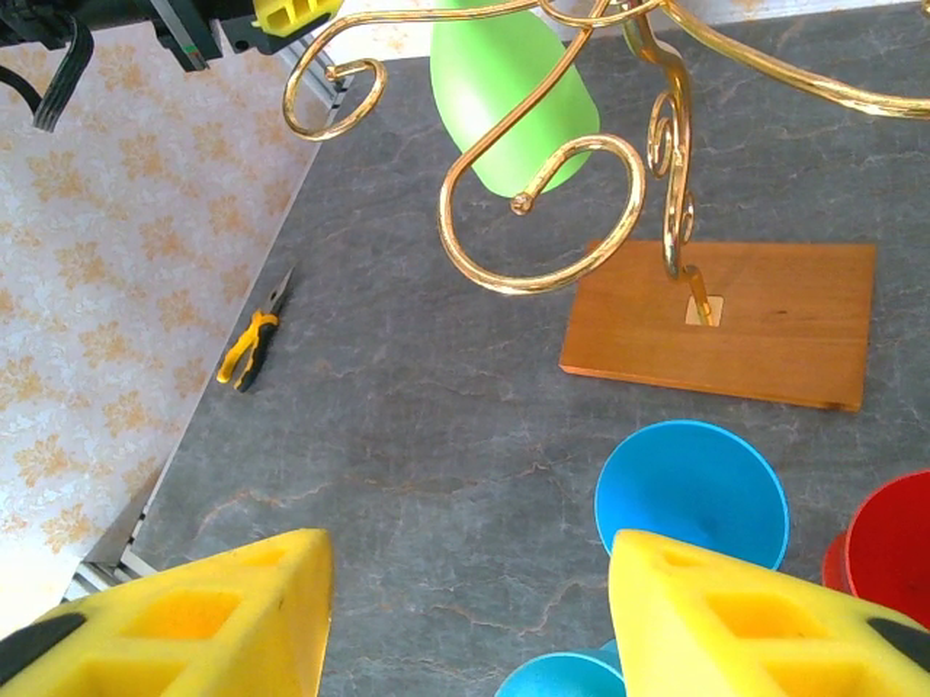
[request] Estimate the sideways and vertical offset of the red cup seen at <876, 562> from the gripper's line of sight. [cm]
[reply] 19 centimeters right and 13 centimeters down
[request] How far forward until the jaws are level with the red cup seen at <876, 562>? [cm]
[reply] 12 centimeters
